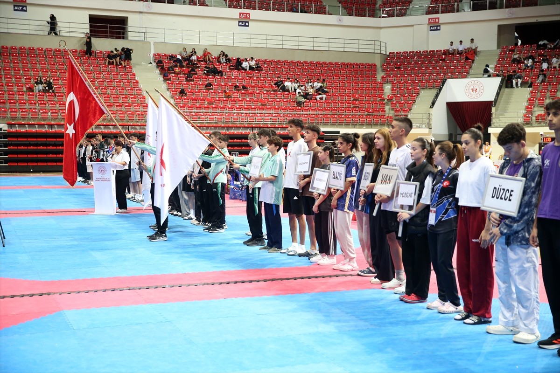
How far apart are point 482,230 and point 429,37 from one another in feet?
110

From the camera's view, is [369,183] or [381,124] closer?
[369,183]

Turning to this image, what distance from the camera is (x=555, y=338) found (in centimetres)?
467

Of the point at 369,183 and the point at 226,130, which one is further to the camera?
the point at 226,130

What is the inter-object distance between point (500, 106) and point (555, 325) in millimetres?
27297

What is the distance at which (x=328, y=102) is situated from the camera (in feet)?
105

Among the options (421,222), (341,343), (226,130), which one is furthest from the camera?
(226,130)

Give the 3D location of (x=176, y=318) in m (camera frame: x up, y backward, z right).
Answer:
(-1.26, -5.47, -0.99)

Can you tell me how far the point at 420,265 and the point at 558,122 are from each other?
213 centimetres

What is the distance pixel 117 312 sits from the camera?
5.65 m

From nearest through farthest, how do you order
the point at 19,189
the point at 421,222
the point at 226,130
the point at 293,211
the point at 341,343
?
the point at 341,343, the point at 421,222, the point at 293,211, the point at 19,189, the point at 226,130

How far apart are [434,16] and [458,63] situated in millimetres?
4037

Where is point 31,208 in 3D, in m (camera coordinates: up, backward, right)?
(-0.54, -14.03, -6.10)

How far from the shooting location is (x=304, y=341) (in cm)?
484

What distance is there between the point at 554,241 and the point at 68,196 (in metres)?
15.0

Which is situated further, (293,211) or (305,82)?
(305,82)

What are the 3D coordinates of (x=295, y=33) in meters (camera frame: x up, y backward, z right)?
(9.63, -35.91, 0.98)

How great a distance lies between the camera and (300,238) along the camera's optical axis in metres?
8.73

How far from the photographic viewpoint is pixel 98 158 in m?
18.9

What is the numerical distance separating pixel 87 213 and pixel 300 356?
1017 cm

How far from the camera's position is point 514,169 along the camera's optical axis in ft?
15.9

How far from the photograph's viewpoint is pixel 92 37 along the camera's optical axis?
30.2 m

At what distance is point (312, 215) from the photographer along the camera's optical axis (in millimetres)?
8492
